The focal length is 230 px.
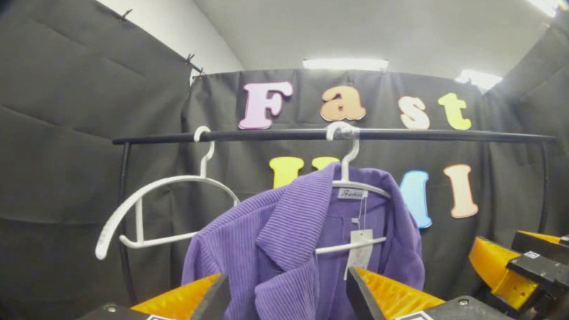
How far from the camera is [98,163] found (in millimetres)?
674

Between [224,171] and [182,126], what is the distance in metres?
0.396

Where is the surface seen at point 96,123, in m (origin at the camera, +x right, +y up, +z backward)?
(-0.754, 0.165, -0.672)

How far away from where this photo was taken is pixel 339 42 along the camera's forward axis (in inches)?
89.83

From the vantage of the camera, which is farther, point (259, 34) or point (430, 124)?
point (259, 34)

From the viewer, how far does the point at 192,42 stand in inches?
62.70

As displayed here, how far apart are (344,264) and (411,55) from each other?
301.8cm

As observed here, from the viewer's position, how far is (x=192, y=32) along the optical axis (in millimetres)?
1580

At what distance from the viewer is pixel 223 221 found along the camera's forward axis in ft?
0.694

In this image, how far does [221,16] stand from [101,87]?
1.773 metres

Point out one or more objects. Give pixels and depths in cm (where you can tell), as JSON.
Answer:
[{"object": "empty white hanger", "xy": [153, 212]}, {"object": "black rail", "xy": [281, 136], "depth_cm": 33.4}, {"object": "purple ribbed jacket", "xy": [288, 269], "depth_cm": 20.0}]

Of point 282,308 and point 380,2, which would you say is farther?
point 380,2

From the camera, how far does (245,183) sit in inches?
41.95

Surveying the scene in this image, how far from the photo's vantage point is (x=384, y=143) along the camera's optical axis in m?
1.052

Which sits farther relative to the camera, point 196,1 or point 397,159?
point 196,1

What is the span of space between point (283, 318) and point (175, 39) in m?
1.878

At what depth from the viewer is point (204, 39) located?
1800 millimetres

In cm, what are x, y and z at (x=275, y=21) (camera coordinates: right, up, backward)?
(-9.2, 164.8, -197.9)
